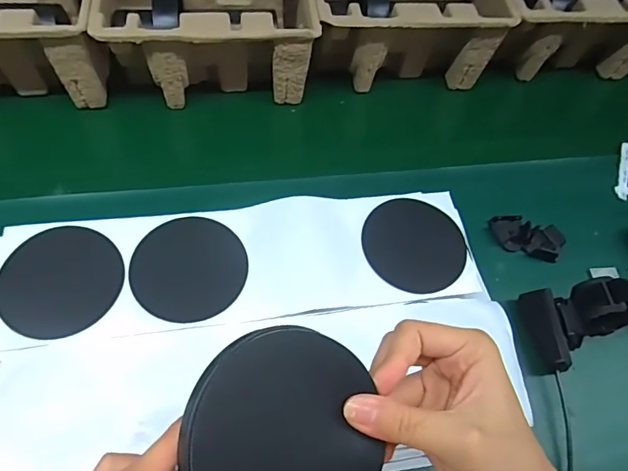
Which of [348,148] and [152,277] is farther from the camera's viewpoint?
[348,148]

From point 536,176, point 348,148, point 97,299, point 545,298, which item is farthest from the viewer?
point 348,148

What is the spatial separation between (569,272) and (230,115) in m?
0.424

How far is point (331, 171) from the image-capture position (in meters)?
0.653

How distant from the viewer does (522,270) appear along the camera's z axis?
47.2 centimetres

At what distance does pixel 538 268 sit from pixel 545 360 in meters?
0.101

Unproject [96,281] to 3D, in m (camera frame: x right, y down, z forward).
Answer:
(-0.175, 0.037, 0.377)

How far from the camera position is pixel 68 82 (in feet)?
1.642

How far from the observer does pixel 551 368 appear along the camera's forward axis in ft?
1.343

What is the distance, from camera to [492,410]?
231 mm

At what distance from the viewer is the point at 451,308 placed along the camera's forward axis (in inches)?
15.78

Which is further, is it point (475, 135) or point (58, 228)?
point (475, 135)

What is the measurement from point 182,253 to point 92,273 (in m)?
0.072

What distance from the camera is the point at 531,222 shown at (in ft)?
1.651

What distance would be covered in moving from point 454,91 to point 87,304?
1.661 feet

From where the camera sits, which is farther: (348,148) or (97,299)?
(348,148)

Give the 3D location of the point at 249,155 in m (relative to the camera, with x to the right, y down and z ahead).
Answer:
(-0.085, -0.105, 0.615)

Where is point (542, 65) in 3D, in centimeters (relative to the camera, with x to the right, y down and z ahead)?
(30.5, -22.6, 62.3)

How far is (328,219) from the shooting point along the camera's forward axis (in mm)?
424

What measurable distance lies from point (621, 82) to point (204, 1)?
585mm

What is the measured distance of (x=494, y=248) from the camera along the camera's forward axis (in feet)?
1.590

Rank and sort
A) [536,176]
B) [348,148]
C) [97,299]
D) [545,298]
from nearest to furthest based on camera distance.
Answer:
1. [97,299]
2. [545,298]
3. [536,176]
4. [348,148]

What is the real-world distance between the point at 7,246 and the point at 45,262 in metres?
0.036
